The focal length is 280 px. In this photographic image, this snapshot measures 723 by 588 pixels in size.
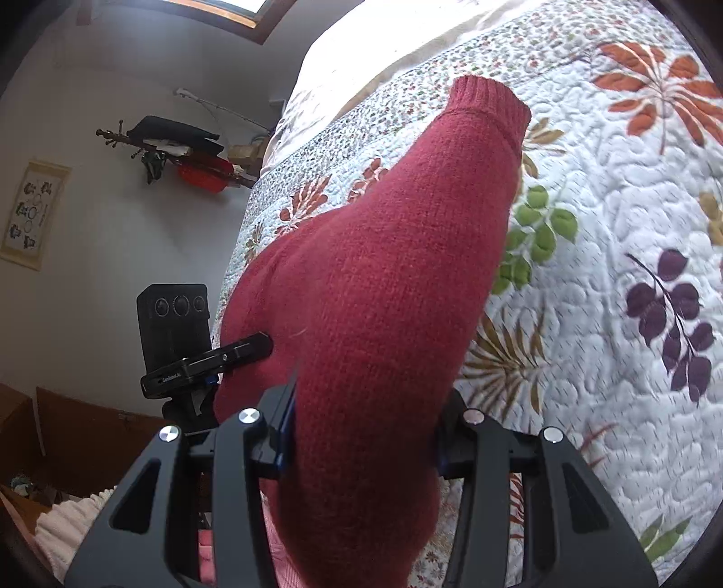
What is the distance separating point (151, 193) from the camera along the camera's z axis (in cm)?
163.1

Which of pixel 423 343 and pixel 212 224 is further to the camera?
pixel 212 224

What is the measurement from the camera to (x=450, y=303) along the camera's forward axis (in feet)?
0.266

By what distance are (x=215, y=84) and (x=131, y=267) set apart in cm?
167.9

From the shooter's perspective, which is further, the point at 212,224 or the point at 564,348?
the point at 212,224

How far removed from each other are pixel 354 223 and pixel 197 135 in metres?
2.117

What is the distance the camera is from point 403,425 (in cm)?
7.5

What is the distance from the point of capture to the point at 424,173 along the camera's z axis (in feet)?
0.315

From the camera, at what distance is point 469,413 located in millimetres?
78

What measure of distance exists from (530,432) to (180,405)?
283 mm

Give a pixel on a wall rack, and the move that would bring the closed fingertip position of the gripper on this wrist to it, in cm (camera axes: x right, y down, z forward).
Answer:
(180, 149), offset (-130.9, -110.2, 134.8)

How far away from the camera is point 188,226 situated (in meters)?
1.900

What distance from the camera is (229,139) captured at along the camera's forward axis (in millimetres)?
2043

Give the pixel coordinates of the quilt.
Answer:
(623, 217)

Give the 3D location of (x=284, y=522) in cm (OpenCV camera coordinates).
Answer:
(-2.9, 8.4, 7.5)

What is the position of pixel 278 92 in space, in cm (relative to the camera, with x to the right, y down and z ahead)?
(-72.0, -176.4, 183.7)

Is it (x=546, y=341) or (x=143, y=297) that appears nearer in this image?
(x=546, y=341)

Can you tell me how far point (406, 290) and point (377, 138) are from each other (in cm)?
37.9

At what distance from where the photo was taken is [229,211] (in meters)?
2.140
